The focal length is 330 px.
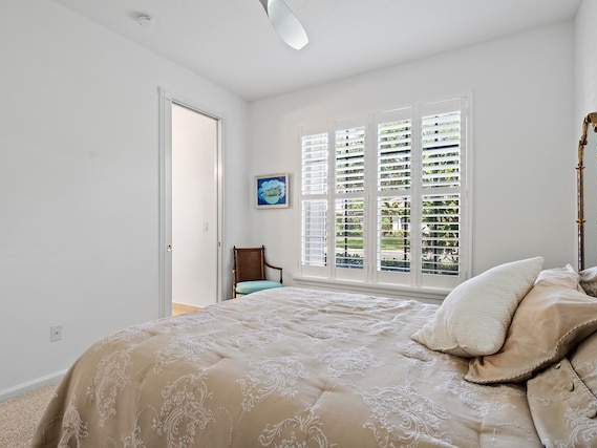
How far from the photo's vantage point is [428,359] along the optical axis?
47.4 inches

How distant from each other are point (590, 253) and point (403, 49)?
2.22 metres

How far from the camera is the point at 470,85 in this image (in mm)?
3062

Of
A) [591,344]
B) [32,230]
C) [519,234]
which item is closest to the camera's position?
[591,344]

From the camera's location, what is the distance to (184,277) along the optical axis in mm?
4644

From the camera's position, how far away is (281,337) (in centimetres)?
141

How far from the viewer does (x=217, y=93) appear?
152 inches

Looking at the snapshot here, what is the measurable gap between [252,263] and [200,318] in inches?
95.5

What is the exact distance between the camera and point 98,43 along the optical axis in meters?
2.67

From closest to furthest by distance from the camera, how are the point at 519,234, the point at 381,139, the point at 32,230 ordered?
the point at 32,230 < the point at 519,234 < the point at 381,139

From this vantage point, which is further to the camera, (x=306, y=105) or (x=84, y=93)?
(x=306, y=105)

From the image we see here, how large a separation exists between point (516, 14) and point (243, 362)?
3171 millimetres

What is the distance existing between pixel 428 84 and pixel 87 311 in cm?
362

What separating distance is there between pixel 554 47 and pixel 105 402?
3809mm

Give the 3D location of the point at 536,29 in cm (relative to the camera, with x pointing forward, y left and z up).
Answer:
(280, -198, 161)

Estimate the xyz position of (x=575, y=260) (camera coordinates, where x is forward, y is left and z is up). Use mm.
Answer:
(2722, -2230, -296)

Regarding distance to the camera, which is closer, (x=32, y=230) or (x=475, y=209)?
(x=32, y=230)

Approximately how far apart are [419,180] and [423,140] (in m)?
0.40

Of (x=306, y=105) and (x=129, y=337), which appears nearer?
(x=129, y=337)

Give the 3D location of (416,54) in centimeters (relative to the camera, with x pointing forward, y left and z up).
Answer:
(318, -111, 161)

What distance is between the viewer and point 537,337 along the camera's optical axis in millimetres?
1004

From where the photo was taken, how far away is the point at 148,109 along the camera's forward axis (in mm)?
3075

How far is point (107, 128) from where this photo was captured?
2.75 metres
